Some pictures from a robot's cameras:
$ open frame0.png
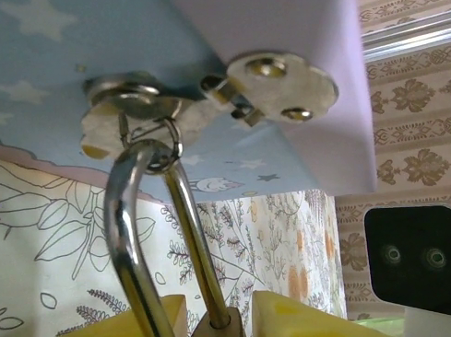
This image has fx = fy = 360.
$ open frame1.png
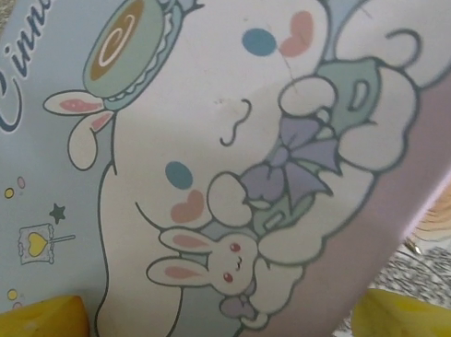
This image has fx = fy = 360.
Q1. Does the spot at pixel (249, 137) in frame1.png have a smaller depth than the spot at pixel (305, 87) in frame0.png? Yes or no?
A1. no

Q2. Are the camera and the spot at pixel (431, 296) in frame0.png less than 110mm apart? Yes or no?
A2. no

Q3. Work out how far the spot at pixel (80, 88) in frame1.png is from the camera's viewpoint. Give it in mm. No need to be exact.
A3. 93mm

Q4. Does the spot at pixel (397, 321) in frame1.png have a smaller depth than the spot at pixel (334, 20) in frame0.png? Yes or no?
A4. no

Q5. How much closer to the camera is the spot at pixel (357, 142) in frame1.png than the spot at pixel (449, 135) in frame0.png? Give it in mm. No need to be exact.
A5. 580mm

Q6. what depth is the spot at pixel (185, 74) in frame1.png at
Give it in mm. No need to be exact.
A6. 81mm

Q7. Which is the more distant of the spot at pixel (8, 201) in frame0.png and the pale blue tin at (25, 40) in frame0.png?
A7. the spot at pixel (8, 201) in frame0.png

